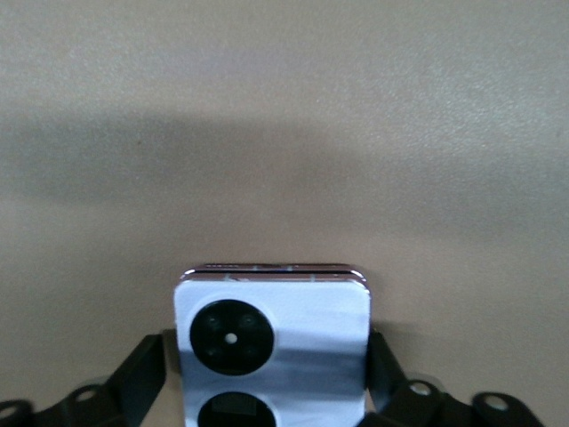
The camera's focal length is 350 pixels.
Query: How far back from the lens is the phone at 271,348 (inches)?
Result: 5.0 in
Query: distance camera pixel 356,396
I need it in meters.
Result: 0.131 m
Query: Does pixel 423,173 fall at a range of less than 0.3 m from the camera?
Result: yep
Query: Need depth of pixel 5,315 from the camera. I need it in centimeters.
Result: 14.4 cm
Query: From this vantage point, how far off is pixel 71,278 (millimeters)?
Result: 140 mm
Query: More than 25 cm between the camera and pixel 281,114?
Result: nope
